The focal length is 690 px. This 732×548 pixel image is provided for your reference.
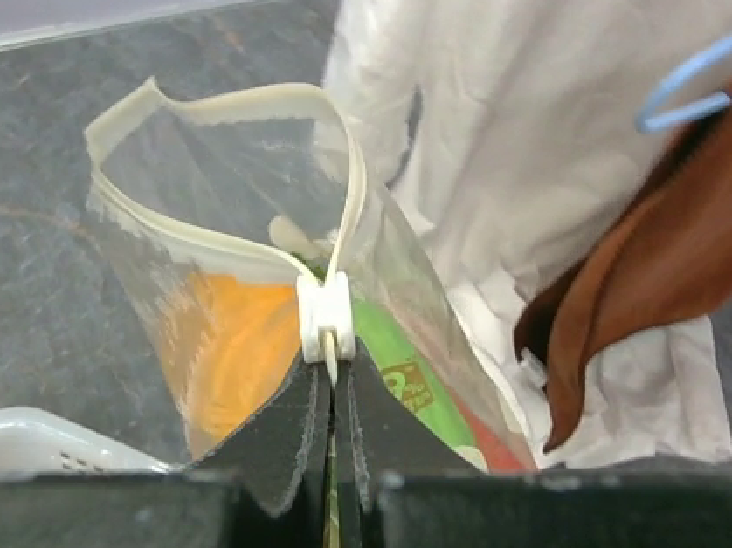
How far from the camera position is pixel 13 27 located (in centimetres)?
71.9

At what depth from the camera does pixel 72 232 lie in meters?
0.56

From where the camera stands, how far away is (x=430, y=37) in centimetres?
37.6

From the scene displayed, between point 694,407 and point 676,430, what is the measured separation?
0.03m

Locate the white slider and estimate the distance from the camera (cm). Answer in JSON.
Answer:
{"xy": [324, 316], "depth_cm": 12.2}

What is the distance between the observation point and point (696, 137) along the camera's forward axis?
0.27 meters

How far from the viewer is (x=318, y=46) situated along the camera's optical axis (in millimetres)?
722

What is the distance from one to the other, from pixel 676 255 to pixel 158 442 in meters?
0.36

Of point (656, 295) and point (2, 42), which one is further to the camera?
point (2, 42)

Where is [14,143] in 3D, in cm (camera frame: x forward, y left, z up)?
(59.5, 31.4, 11.6)

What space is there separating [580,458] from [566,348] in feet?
0.48

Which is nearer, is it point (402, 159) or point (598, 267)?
point (598, 267)

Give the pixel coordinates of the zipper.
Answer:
(226, 107)

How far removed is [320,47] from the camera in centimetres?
72.1

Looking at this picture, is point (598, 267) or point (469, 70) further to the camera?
point (469, 70)

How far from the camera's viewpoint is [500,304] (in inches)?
22.09

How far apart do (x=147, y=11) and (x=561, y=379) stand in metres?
0.59

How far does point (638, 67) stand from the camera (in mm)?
456

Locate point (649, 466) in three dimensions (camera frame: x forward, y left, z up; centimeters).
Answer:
(52.8, -21.6, -14.7)
